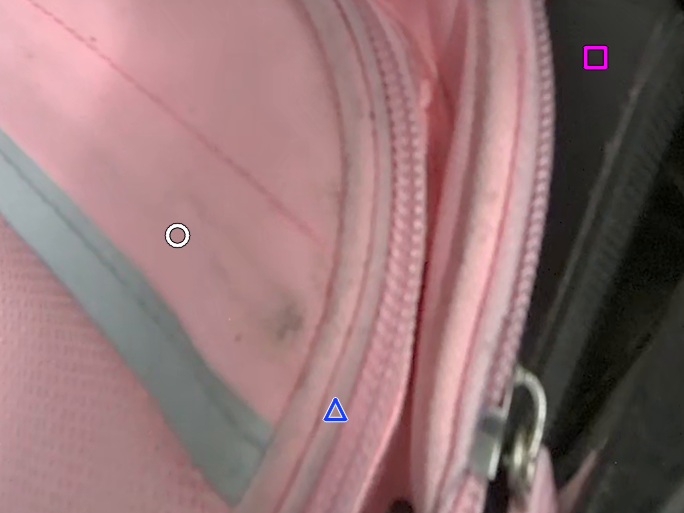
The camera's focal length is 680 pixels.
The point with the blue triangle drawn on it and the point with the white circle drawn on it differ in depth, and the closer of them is the point with the blue triangle drawn on it.
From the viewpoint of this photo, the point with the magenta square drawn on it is 82mm away.
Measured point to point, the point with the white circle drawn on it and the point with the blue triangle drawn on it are 38mm apart.
